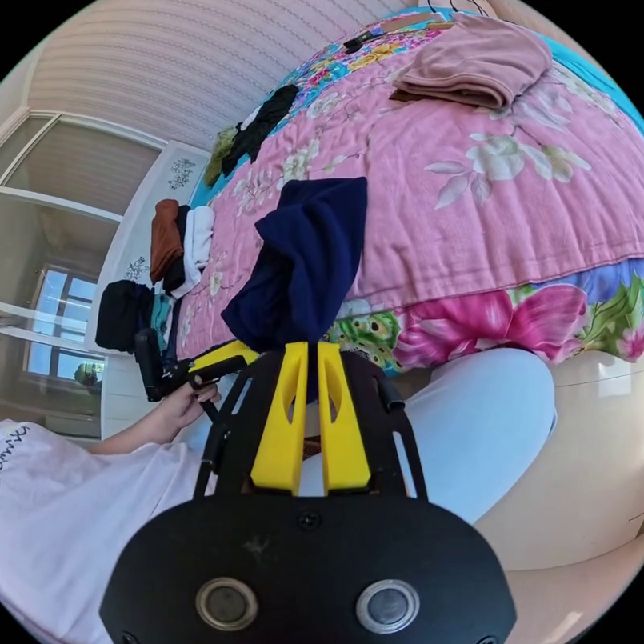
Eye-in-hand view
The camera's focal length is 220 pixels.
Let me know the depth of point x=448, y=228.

Maybe 21.4 cm.

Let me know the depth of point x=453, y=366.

Maybe 23.4 cm.

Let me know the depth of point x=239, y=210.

Maybe 66.6 cm.

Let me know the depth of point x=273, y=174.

Maybe 57.5 cm.

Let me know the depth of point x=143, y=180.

Maybe 119.0 cm.

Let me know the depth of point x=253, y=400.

Maybe 7.9 cm.

